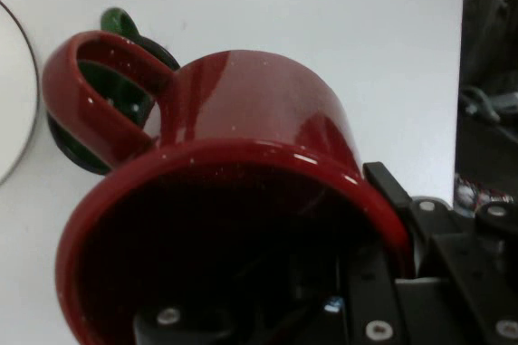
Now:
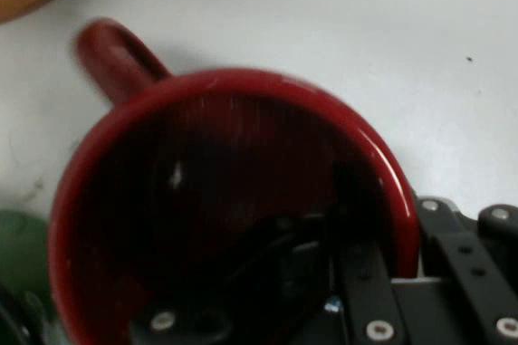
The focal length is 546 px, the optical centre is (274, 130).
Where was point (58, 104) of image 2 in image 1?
[173, 1]
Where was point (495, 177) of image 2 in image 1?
[423, 20]
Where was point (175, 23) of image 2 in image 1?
out of view
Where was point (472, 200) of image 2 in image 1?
[410, 35]
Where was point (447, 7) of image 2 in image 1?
out of view
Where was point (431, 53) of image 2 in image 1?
out of view
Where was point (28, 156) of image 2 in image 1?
[159, 31]
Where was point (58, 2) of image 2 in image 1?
out of view
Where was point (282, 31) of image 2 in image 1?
out of view
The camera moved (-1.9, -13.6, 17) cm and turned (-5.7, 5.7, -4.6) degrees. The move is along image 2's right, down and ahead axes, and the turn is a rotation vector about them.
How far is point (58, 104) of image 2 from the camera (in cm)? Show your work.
In image 1: (173, 1)
Lens distortion: small
With the camera's turn undone = (173, 1) rotated by (5.7, -5.7, 4.6) degrees = (125, -72)
Parallax in y = -72 - 104 = -176 px
Pixels from centre = -72 - 130 = -202 px
Depth = (focal length * move down - pixels from centre * move ahead) / parallax = (546 * (-13.6) - (-202) * 17) / (-176) = (-7425.6 - (-3434)) / (-176) = -3991.6 / (-176) = 22.7 cm
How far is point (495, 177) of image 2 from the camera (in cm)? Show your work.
In image 1: (423, 20)
Lens distortion: small
With the camera's turn undone = (423, 20) rotated by (5.7, -5.7, 4.6) degrees = (379, -24)
Parallax in y = -24 - 177 = -201 px
Pixels from centre = -24 - 130 = -154 px
Depth = (focal length * move down - pixels from centre * move ahead) / parallax = (546 * (-13.6) - (-154) * 17) / (-201) = (-7425.6 - (-2618)) / (-201) = -4807.6 / (-201) = 23.9 cm
